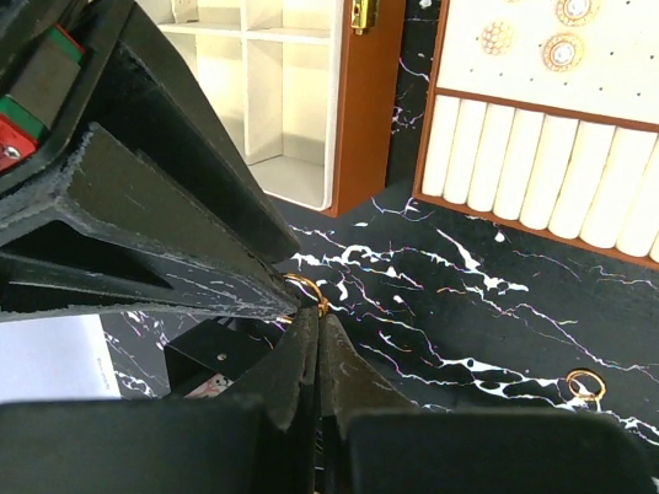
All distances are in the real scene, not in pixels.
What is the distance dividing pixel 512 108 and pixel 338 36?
0.294 feet

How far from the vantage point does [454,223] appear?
0.296 meters

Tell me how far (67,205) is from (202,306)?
65mm

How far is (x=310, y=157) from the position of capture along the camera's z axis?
332 mm

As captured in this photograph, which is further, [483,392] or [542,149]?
[483,392]

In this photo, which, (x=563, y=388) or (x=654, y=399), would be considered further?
(x=563, y=388)

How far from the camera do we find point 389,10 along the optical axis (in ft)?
0.812

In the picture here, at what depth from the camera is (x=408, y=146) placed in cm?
29.3

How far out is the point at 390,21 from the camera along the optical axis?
0.828 feet

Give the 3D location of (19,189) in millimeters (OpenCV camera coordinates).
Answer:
(-53, -10, 82)

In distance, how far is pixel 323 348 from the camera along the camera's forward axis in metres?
0.104

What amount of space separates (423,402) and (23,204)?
0.338 metres

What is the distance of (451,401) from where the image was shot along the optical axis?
1.152 ft

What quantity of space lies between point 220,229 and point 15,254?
45mm

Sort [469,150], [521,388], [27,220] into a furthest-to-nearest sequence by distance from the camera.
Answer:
[521,388] > [469,150] > [27,220]

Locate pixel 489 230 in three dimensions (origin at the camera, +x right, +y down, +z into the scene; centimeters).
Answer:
(9.5, -1.0, 28.4)

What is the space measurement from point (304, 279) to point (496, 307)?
0.127m

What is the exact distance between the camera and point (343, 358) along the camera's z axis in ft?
0.317

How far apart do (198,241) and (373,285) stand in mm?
253

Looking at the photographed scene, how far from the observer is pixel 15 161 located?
0.077 m

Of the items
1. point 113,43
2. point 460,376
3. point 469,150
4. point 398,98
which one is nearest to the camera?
point 113,43

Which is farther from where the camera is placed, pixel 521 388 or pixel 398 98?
pixel 521 388

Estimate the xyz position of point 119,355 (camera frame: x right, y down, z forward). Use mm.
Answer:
(-296, 154, 669)
